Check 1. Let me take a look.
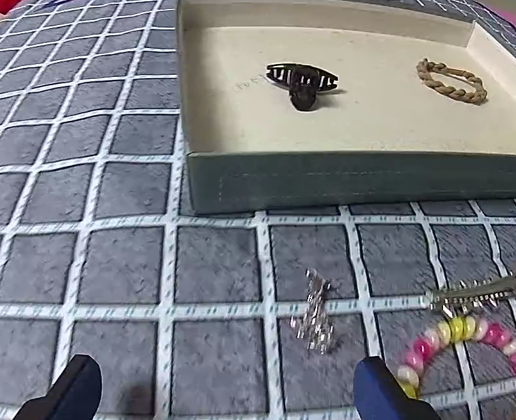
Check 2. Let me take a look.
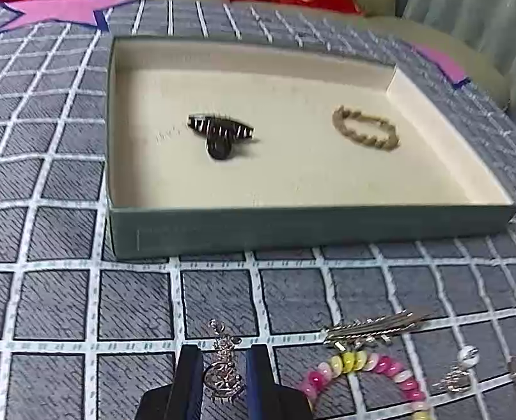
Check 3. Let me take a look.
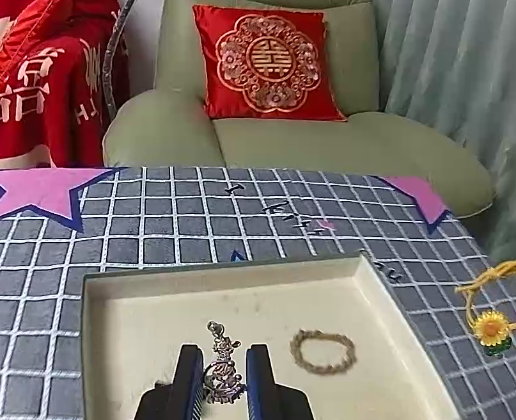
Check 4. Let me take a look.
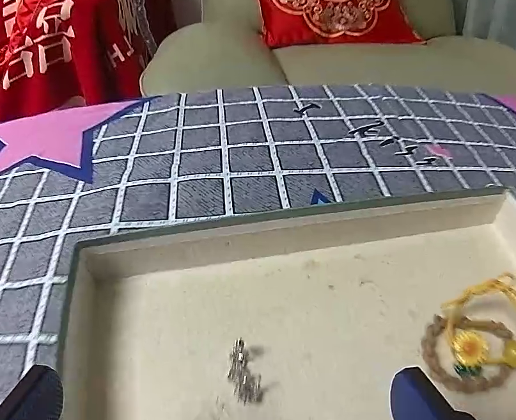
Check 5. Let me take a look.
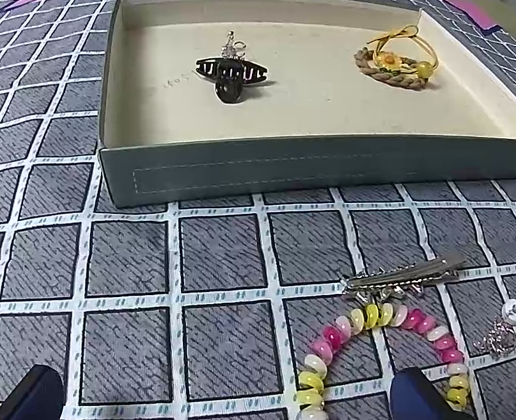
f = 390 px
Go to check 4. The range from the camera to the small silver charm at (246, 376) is 17.6 cm.
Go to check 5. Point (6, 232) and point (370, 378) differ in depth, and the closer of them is point (370, 378).
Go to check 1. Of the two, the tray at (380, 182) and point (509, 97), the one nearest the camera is the tray at (380, 182).
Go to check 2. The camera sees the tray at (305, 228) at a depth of 20.4 cm.
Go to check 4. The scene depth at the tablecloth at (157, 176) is 29.8 cm.
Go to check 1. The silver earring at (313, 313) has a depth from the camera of 14.6 cm.
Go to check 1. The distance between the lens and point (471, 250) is 17.2 cm.
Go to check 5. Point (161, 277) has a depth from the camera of 15.1 cm.
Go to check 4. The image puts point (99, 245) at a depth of 20.4 cm.
